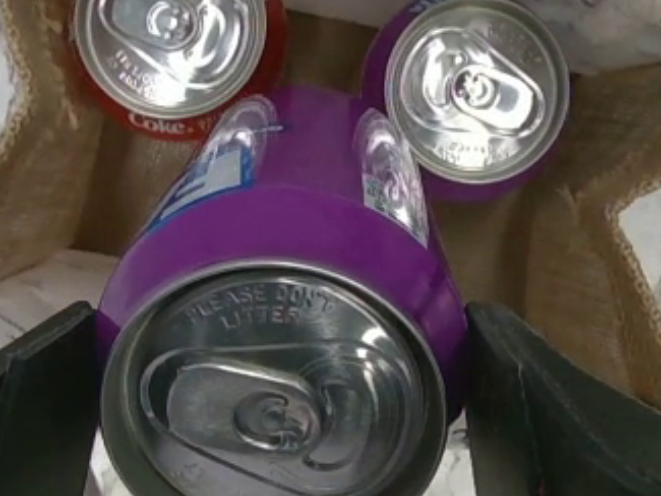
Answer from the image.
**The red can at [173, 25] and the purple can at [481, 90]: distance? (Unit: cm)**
8.9

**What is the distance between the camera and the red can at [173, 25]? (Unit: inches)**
8.7

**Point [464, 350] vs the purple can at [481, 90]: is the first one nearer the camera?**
Yes.

